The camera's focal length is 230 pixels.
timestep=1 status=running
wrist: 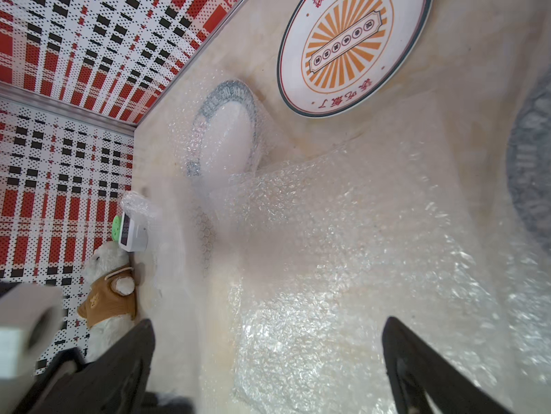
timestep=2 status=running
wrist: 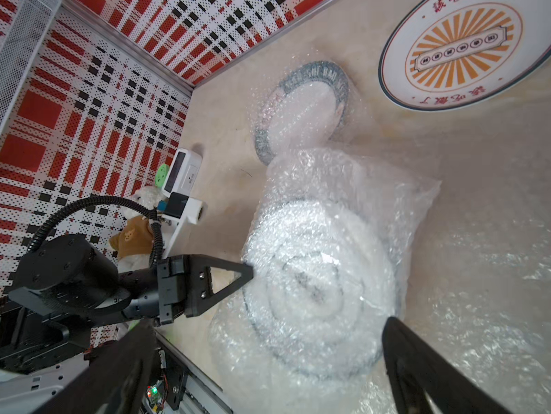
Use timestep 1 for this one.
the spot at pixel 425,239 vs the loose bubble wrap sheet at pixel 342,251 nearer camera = the spot at pixel 425,239
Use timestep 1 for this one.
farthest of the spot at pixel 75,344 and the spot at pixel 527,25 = the spot at pixel 75,344
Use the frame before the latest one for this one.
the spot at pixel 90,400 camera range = 6.3 cm
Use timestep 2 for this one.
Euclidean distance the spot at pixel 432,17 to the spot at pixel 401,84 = 9.5 cm
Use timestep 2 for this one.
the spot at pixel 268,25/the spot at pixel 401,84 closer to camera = the spot at pixel 401,84
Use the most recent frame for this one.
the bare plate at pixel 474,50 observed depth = 29.2 cm
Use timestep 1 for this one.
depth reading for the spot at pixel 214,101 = 43.1 cm
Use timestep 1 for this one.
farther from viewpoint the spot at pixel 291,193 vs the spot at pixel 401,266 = the spot at pixel 291,193
